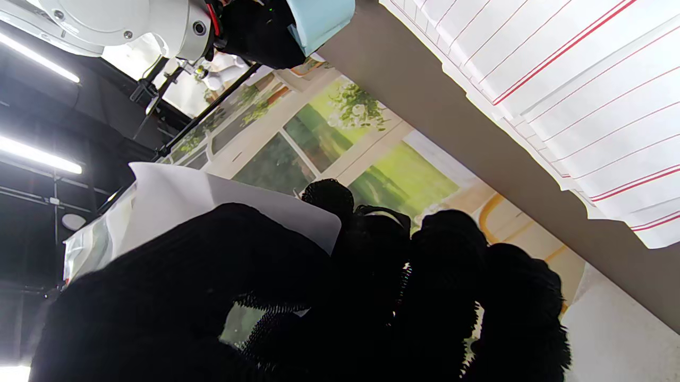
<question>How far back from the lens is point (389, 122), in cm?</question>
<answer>65.8cm.</answer>
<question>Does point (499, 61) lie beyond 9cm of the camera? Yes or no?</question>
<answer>yes</answer>
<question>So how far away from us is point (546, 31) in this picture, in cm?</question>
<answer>About 16.0cm from the camera.</answer>
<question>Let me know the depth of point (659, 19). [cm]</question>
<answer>Maybe 12.0cm.</answer>
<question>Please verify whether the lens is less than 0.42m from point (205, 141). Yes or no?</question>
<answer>no</answer>
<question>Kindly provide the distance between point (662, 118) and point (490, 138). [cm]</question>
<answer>It comes to 21.6cm.</answer>
